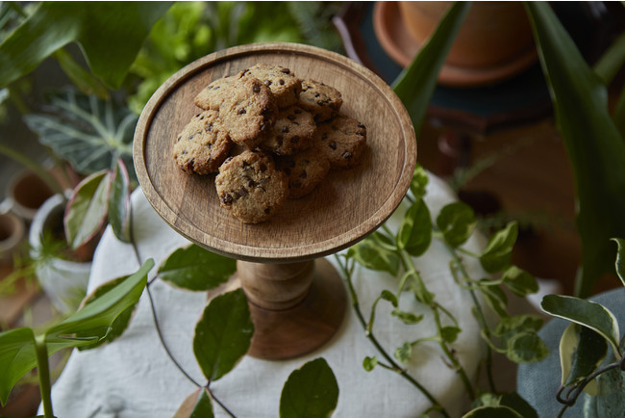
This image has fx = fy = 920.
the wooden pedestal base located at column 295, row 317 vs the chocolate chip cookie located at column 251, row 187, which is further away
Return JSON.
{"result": "wooden pedestal base"}
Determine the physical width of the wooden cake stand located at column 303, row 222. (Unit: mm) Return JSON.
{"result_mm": 300}
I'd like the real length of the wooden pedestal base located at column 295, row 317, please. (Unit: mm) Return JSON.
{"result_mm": 151}
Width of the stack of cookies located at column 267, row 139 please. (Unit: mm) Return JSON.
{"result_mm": 180}
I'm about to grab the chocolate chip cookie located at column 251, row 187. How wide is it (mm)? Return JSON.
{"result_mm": 65}
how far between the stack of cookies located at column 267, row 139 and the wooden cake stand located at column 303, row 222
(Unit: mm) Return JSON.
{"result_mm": 85}
